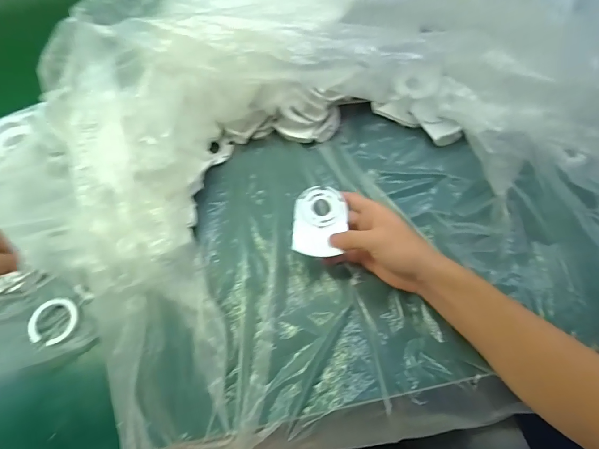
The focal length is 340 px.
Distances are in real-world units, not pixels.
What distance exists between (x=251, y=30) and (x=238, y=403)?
406 mm

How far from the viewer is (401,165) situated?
0.450 metres

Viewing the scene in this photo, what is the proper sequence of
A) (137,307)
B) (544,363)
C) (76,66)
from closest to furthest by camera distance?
(544,363) < (137,307) < (76,66)

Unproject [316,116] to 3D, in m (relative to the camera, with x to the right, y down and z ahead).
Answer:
(0.024, -0.147, 0.461)

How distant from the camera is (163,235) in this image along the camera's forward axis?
14.70 inches

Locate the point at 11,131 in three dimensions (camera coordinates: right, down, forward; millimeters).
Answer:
(-398, -130, 499)

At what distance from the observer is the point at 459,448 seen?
0.447 m

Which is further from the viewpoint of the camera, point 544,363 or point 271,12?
point 271,12

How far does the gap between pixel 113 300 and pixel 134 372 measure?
76mm

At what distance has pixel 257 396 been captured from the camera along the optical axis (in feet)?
1.136

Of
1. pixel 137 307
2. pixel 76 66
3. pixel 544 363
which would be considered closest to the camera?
pixel 544 363

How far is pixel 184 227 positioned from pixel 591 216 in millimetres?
459

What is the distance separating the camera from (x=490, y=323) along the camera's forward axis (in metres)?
0.300

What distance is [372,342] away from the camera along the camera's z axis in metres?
0.353

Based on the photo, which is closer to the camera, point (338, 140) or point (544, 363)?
point (544, 363)

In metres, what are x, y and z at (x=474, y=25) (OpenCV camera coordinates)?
(0.243, -0.276, 0.454)

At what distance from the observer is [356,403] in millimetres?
330

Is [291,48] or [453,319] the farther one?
[291,48]

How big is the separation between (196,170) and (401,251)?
0.904 feet

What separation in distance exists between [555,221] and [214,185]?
41.3 cm

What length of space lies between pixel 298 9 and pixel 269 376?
431 mm

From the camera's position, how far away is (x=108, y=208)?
363 mm

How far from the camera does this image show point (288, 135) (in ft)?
1.574
